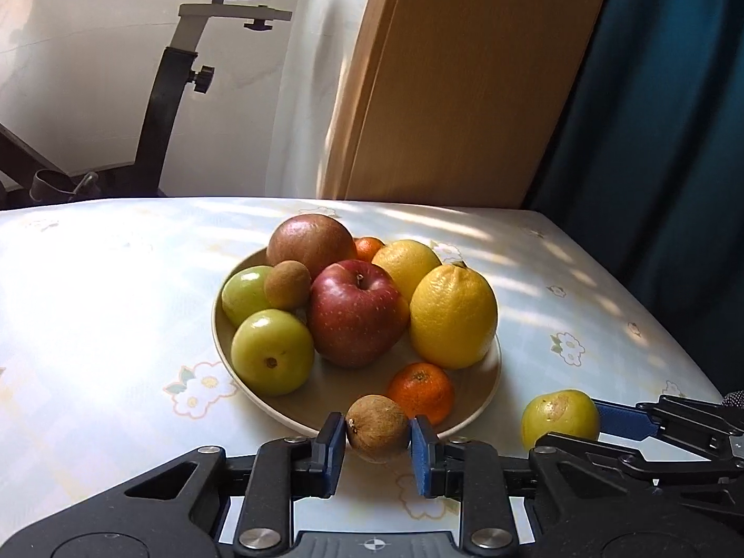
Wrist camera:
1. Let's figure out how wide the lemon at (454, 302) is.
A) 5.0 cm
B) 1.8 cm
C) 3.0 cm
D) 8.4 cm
A) 5.0 cm
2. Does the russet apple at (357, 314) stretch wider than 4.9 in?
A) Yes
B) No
B) No
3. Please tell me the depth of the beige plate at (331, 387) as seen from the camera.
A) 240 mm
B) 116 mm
A) 240 mm
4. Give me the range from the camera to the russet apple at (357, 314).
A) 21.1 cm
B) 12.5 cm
A) 21.1 cm
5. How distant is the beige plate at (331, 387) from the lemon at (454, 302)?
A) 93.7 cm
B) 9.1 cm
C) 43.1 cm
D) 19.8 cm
B) 9.1 cm
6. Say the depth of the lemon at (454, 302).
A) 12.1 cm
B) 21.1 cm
B) 21.1 cm
